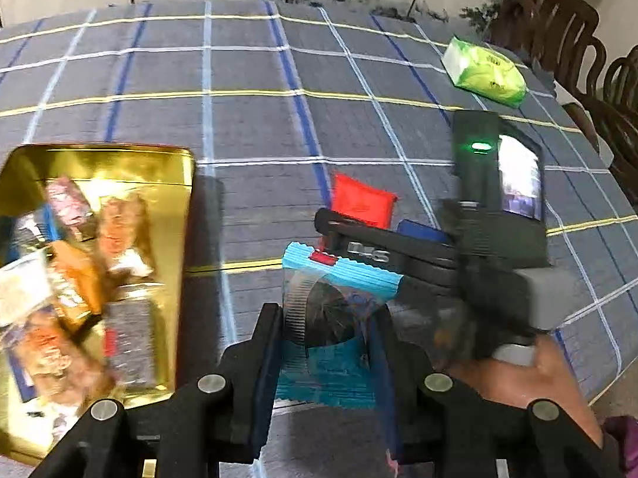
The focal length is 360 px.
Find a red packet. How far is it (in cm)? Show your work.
Location: (359, 201)
Edge pixels: (334, 191), (392, 213)
Size in pixels = √((392 - 334)² + (213 - 191)²) = 62 px
Real size ≈ 5.6 cm
Depth = focal length · real size / size in pixels = 360 · 5.6 / 62 = 32.5 cm
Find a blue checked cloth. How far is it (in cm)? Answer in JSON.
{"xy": [277, 97], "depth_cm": 39.9}
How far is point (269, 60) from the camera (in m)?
0.44
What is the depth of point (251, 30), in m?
0.48
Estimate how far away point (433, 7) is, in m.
1.18
